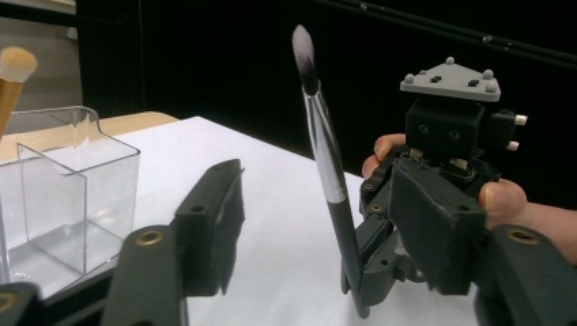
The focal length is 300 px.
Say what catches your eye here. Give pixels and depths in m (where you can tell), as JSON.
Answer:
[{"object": "tan-handled brush", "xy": [12, 76]}, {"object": "slim makeup brush", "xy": [324, 155], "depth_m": 0.083}]

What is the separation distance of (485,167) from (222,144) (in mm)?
377

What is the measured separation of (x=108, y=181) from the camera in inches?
7.45

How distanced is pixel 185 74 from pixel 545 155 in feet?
4.334

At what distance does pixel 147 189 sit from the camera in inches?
12.51

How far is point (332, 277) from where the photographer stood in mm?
273

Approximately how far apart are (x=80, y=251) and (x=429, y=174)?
213 millimetres

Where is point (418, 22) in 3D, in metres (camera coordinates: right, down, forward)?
(0.401, -0.436, 0.907)

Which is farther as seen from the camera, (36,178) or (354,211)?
(354,211)

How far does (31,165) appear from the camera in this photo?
14.1cm

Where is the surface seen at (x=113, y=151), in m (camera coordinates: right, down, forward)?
(-0.128, -0.009, 0.215)

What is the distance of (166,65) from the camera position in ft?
4.208

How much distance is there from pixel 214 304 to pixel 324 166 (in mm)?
176

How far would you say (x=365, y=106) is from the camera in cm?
101.9

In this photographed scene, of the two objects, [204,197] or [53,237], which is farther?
[53,237]

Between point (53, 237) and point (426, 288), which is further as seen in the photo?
point (426, 288)

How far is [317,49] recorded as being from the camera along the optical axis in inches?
40.38

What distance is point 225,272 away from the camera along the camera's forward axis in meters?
0.077
